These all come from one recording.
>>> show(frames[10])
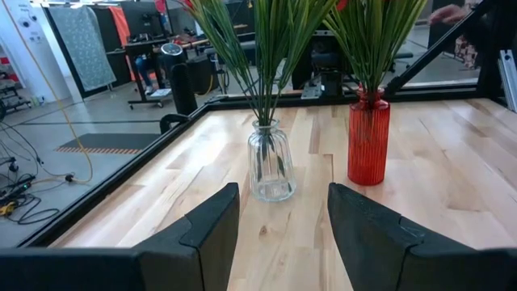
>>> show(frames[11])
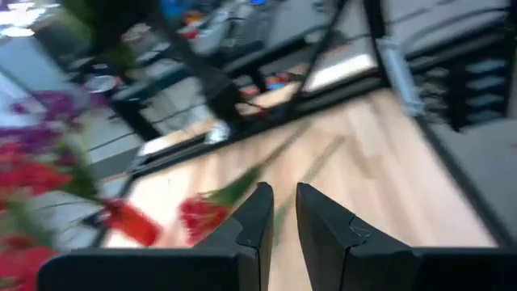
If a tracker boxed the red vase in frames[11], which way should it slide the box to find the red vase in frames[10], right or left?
right
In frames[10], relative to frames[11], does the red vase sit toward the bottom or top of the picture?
top
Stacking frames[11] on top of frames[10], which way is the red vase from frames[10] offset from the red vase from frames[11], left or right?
right
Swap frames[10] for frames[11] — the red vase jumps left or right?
left
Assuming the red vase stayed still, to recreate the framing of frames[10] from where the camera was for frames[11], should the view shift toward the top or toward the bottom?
toward the bottom
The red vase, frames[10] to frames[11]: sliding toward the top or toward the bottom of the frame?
toward the bottom
